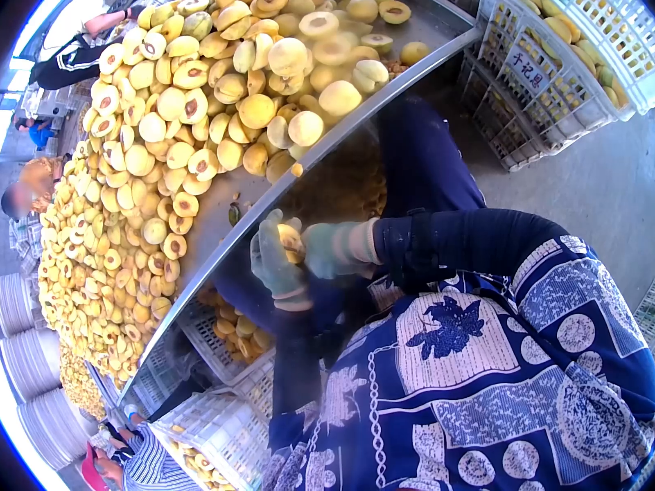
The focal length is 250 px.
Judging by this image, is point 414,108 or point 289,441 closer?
point 289,441

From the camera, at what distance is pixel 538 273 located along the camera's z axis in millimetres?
155

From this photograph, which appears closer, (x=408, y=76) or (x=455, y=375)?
(x=455, y=375)

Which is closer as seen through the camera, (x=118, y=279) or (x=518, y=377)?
(x=518, y=377)

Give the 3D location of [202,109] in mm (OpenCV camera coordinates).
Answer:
(-235, -249, 374)

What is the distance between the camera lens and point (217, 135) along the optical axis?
15.89 inches

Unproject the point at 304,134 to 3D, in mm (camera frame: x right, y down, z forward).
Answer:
(-37, -169, 355)

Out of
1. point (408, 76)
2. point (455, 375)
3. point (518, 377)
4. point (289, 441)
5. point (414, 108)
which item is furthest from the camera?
point (414, 108)

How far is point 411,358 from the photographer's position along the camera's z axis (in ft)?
0.664

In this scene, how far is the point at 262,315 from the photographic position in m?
0.463

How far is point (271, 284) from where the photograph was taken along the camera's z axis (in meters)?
0.344

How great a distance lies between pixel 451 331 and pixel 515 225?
116mm

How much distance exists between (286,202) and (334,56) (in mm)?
491

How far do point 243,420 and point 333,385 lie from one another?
0.631m

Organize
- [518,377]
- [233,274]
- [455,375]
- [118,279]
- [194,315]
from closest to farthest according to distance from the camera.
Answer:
[518,377], [455,375], [233,274], [118,279], [194,315]

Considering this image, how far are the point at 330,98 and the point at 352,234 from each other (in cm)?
21.8

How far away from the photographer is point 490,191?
679mm

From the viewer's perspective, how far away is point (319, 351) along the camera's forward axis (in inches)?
14.11

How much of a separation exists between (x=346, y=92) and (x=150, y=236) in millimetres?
520

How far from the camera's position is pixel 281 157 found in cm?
41.7

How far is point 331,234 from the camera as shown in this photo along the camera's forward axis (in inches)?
12.23

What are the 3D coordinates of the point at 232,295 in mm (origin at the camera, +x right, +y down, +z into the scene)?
(-194, 101, 481)

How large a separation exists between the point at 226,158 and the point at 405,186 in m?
0.327
